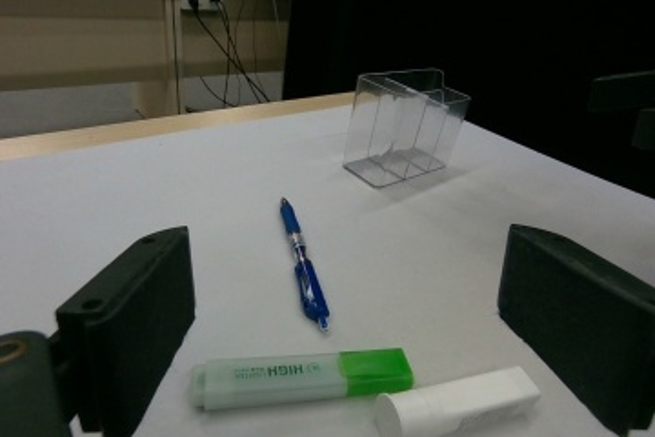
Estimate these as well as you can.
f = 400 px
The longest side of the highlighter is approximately 4.7 inches.
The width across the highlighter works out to 0.9 inches.
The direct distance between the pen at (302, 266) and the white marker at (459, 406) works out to 5.4 inches.
